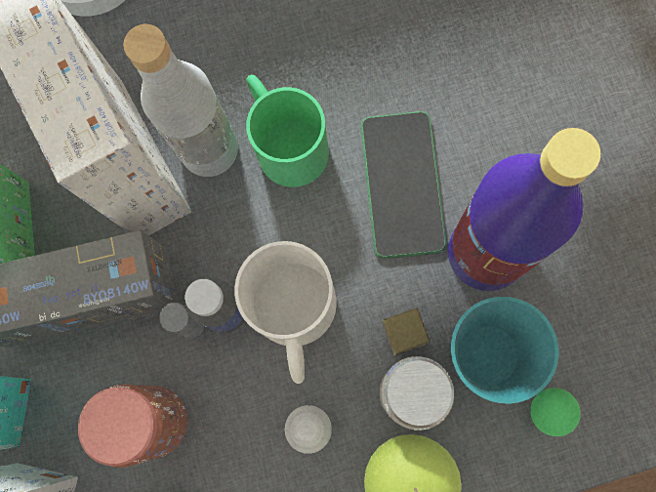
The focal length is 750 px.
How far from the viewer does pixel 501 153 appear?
746mm

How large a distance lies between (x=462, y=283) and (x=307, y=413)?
194mm

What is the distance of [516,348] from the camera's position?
70.3 centimetres

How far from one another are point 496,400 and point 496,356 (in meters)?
0.10

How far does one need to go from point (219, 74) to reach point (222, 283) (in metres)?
0.25

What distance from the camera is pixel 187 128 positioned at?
2.046 feet

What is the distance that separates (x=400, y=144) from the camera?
744 mm

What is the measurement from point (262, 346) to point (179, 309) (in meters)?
0.10

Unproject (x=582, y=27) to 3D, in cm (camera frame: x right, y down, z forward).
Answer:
(25.9, -22.2, 76.8)

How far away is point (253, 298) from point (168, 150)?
0.18 metres

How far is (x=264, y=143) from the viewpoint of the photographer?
755 millimetres

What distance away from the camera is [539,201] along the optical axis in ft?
1.59

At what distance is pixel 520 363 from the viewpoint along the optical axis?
0.69m

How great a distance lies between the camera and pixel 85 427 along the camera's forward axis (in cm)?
59.6

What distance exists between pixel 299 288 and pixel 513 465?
0.26 metres

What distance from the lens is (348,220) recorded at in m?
0.74

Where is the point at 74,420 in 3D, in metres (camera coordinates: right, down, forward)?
(-0.243, 0.167, 0.712)

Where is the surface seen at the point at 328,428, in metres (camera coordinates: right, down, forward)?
(0.000, 0.163, 0.670)
